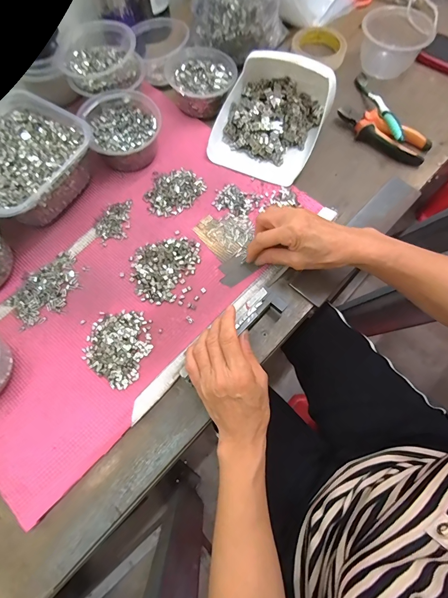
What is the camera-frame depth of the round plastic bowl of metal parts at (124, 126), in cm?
46.5
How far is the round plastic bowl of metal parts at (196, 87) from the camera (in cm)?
51.3
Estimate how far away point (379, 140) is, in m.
0.482
